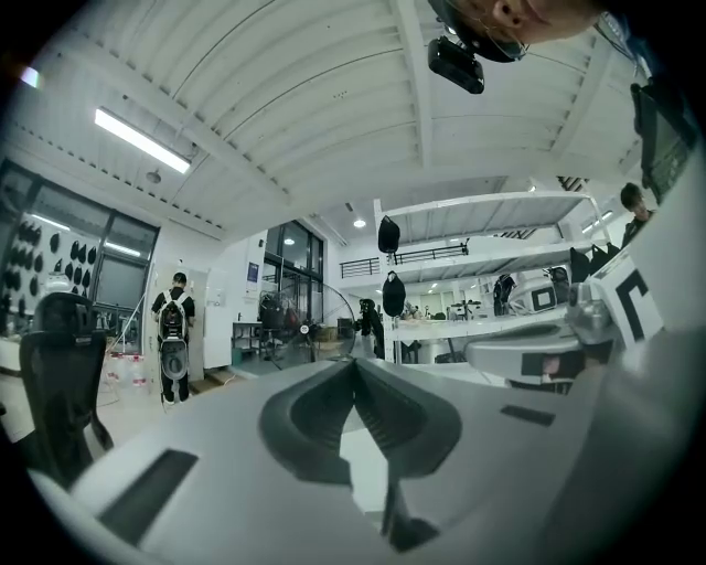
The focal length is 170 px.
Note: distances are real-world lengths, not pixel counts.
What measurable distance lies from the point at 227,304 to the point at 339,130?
327.3 cm

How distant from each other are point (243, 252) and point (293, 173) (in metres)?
2.387

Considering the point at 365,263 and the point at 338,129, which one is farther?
the point at 365,263

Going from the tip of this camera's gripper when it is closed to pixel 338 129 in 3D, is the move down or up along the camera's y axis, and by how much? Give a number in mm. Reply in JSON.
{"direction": "up", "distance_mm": 1529}

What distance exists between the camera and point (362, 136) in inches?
54.33

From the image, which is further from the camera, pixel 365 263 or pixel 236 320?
pixel 365 263

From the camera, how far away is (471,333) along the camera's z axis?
0.810 meters

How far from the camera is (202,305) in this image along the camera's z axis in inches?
83.61

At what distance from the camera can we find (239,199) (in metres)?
2.065

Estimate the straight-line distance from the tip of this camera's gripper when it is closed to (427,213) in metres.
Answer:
1.277

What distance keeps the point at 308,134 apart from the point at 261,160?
647 millimetres

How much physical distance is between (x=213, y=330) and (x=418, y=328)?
117.89 inches

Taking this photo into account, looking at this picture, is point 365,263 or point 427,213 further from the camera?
point 365,263

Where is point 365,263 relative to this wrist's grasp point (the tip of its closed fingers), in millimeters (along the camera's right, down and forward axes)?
(532, -850, 7589)

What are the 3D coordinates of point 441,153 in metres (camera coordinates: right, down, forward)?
(1.015, -1.465, 1.525)

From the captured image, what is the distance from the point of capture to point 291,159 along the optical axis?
159.5 cm

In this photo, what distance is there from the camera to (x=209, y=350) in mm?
2034

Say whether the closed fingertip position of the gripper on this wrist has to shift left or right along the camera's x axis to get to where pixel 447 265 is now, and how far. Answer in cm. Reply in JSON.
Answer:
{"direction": "right", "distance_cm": 54.9}

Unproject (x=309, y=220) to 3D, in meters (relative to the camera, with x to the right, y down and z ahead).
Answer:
(-1.663, -2.243, 5.897)

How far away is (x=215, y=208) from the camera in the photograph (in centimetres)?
213.0

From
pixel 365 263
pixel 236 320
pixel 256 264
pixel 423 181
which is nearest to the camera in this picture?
pixel 423 181

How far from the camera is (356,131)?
1330mm

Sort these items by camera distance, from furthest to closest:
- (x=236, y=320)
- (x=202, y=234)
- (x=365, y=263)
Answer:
(x=365, y=263)
(x=236, y=320)
(x=202, y=234)

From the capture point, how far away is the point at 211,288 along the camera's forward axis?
93.62 inches

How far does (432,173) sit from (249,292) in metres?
3.986

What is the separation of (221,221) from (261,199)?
113.5 cm

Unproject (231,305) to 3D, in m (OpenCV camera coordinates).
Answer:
(-2.447, 0.497, 2.864)
